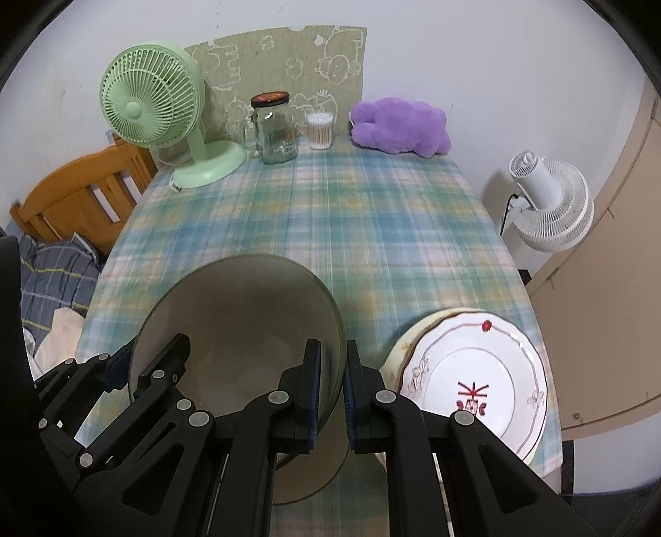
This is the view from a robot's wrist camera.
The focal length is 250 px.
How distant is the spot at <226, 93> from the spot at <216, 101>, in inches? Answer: Best guess: 1.3 in.
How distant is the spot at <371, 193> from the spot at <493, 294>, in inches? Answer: Best guess: 10.0 in.
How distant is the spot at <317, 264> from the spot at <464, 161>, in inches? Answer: Best guess: 22.9 in.
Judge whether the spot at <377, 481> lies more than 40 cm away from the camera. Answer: no
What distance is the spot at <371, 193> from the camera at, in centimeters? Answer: The spot at <371, 193> sits about 40.7 cm away.
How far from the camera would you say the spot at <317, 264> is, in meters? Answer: I'd say 0.327 m.
